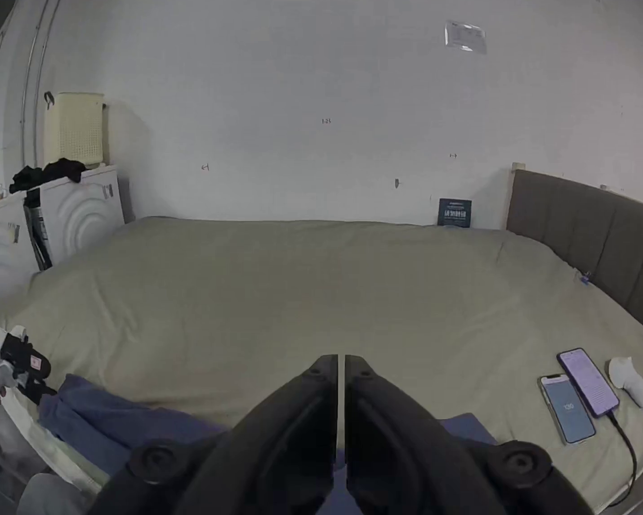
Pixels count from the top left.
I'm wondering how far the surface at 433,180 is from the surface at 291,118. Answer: 0.735m.
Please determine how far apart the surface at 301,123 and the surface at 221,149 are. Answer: 0.434m.
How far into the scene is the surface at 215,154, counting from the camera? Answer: 1.178m.
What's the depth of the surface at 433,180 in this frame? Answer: 1.101m.
